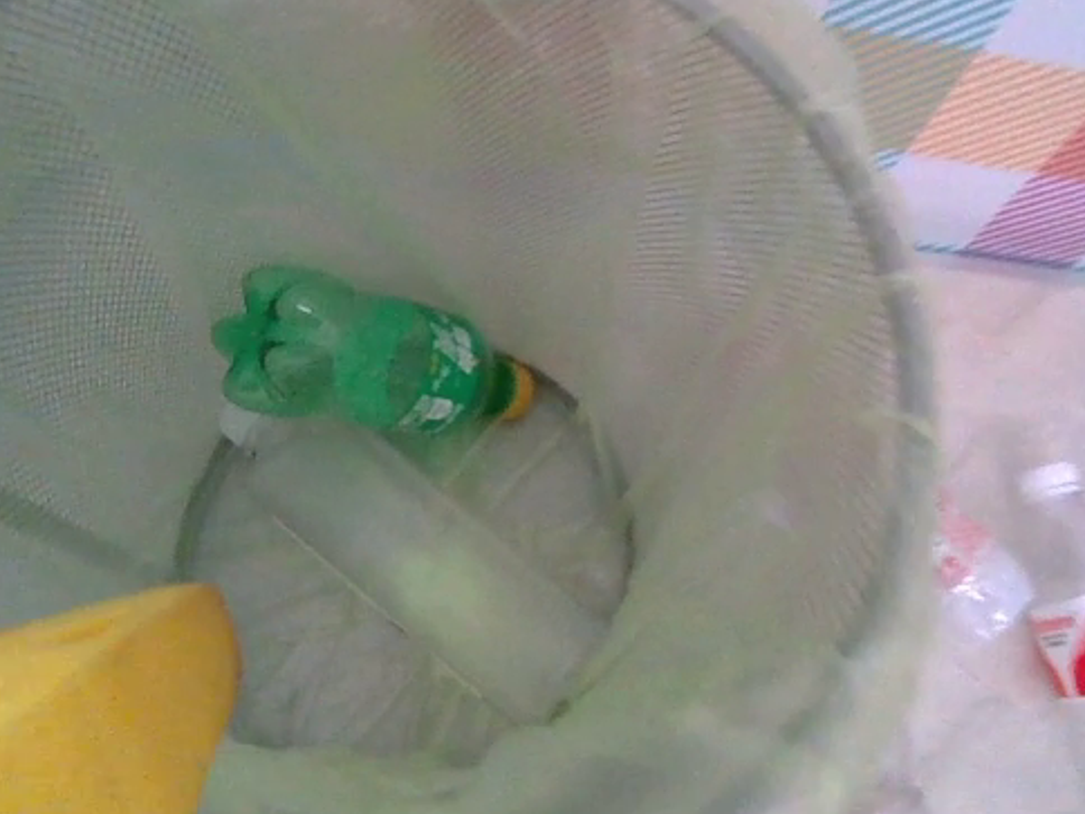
Can you tell how far the green bottle at (379, 371) is from the camera in centimeters? Round it. The distance between the lens and the green bottle at (379, 371) is 38 centimeters.
Quick check: width of the green bottle at (379, 371) in centimeters? Round it. The physical width of the green bottle at (379, 371) comes out to 6 centimeters.
